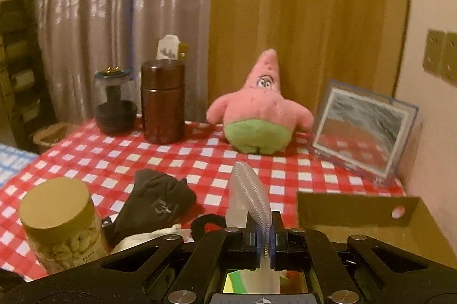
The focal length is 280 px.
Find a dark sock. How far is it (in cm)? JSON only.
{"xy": [156, 202], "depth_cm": 38.9}
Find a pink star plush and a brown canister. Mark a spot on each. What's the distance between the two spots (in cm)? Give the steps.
Pink star plush: at (260, 110), depth ≈ 58.4 cm
Brown canister: at (163, 101), depth ≈ 61.2 cm
Gap in the image plane ≈ 23.0 cm
Depth gap = 61.2 - 58.4 = 2.8 cm
Total distance = √(gap in the image plane² + depth gap²) = √(23.0² + 2.8²) = 23.2 cm
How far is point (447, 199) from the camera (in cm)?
37.6
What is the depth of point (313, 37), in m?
0.645
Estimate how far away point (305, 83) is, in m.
0.700
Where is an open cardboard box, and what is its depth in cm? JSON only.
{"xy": [427, 228], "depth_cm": 36.5}
